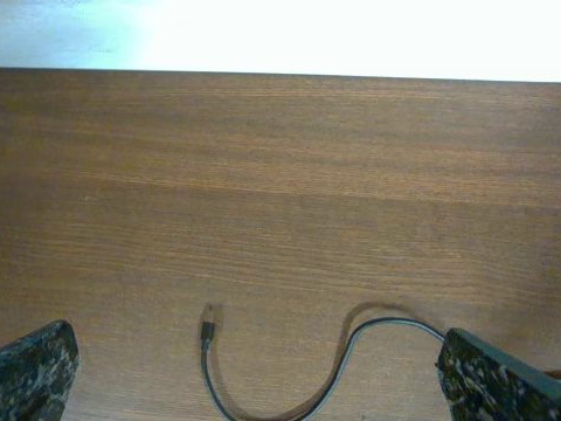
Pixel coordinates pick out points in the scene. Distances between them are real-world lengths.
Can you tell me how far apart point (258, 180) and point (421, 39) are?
225mm

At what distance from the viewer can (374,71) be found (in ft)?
1.484

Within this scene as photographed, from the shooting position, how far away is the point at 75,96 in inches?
18.71

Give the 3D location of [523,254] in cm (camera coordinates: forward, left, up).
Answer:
(40.6, -25.5, -4.6)

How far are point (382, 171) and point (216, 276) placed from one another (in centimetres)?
22.0

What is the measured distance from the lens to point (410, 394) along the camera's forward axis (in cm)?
38.1

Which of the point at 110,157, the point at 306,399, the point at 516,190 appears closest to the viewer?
the point at 306,399

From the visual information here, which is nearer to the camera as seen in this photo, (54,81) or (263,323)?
(263,323)

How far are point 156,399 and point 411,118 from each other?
419 millimetres

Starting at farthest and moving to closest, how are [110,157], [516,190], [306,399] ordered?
[110,157] > [516,190] > [306,399]

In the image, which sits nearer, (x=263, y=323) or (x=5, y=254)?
(x=263, y=323)

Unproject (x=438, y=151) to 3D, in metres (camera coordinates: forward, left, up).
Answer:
(0.435, -0.178, 0.067)

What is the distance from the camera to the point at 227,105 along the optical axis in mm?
460

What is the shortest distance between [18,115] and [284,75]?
0.347 meters

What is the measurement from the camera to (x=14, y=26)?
16.08 inches

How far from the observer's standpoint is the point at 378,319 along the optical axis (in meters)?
0.398

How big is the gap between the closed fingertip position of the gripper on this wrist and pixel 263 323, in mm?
320

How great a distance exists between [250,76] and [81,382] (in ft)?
1.313

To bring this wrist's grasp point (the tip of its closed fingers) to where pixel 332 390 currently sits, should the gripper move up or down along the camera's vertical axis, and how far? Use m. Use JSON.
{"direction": "down", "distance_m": 0.148}

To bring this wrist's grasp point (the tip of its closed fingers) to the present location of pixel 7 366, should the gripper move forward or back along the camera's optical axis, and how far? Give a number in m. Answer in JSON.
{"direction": "back", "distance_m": 0.028}

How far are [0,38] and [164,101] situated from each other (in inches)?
7.91

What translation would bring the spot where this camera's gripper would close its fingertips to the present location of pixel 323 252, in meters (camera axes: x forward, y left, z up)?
(0.322, -0.051, -0.011)

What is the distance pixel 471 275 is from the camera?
15.89 inches

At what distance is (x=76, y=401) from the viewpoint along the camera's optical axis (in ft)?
1.295

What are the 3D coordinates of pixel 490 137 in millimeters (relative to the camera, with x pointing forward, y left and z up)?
(435, -237, 83)

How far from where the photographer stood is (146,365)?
0.399 metres

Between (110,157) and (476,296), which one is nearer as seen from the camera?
(476,296)
